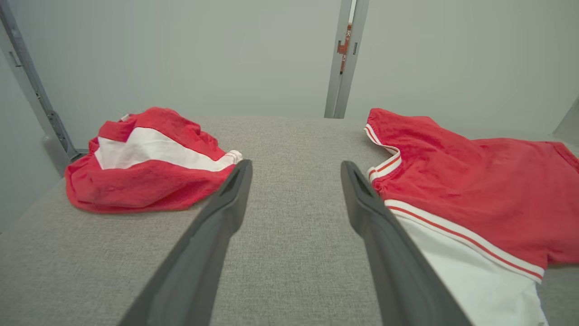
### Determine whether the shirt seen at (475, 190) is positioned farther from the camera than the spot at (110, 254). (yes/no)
Yes

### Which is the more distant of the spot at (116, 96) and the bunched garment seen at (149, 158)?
The spot at (116, 96)

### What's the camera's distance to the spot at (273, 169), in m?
0.304 meters

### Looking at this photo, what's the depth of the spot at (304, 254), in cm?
20.8 centimeters

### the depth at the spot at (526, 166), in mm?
288 millimeters

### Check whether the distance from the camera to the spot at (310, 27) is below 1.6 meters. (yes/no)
Yes

